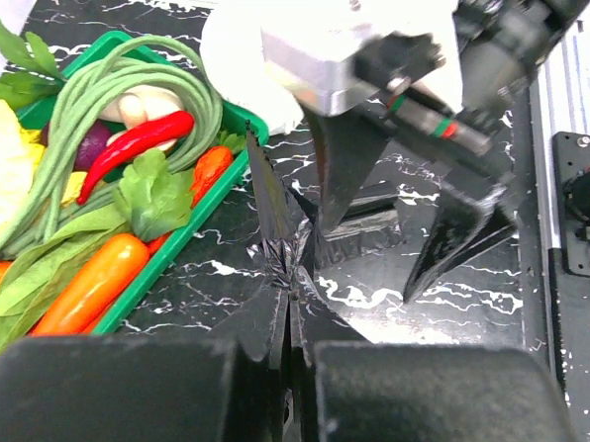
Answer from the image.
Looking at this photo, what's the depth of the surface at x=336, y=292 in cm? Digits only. 44.9
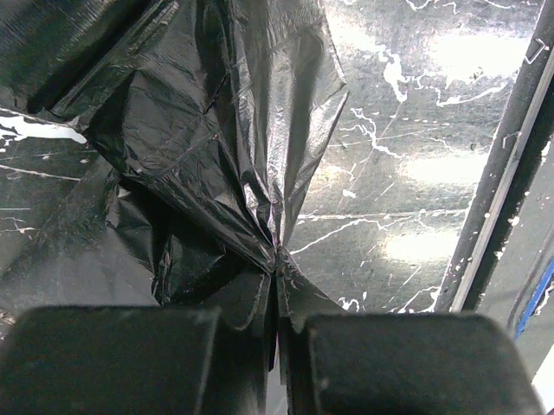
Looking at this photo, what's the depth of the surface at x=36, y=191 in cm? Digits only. 13.7
